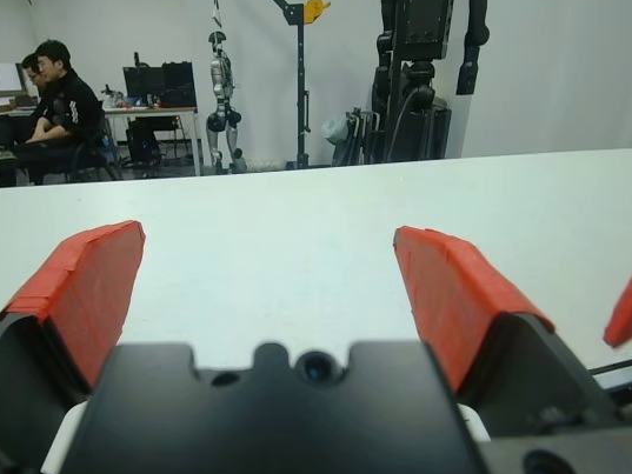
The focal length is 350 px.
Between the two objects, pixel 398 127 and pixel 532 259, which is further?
pixel 398 127

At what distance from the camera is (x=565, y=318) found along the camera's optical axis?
0.254 meters

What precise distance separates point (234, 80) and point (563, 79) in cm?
266.8

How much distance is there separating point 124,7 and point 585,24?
4.054 meters

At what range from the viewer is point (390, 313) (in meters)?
0.251

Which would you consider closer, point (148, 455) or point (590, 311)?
point (148, 455)

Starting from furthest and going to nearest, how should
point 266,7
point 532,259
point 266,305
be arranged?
point 266,7 > point 532,259 > point 266,305

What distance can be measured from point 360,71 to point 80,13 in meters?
2.942

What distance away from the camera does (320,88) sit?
11.163 feet

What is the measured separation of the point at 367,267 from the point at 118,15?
449.2 cm

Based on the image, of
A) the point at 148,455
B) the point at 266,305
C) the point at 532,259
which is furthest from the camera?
the point at 532,259

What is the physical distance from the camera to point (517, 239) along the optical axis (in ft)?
1.282

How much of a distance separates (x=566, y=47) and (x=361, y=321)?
3.631 metres

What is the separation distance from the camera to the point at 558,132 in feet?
10.510

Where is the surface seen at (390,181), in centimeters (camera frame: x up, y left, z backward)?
(9.3, -12.4, -63.4)

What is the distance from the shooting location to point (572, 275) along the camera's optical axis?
31.6 cm

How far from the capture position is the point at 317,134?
3554mm

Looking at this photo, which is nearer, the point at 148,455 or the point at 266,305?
the point at 148,455

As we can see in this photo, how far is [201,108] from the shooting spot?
336.6 cm

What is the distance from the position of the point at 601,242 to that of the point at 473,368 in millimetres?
394

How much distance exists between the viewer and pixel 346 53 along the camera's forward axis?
332.6 cm

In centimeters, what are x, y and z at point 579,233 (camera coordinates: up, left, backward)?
(0.2, -27.7, -41.2)

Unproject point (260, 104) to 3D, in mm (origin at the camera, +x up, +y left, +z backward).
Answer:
(1238, 522, -3376)
